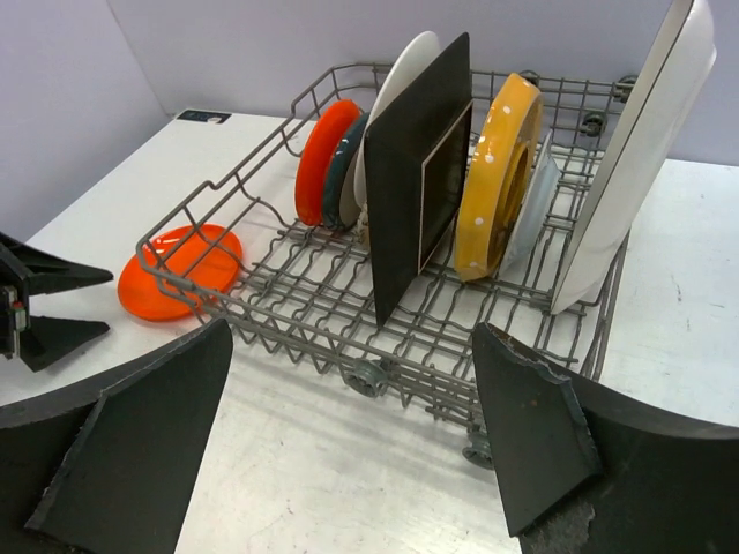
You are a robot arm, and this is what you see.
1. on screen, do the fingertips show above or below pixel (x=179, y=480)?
Above.
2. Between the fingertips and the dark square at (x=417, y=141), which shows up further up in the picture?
The dark square at (x=417, y=141).
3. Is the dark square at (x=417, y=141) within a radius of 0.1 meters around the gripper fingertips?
No.
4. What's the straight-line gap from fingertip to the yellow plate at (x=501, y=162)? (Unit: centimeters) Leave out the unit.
25
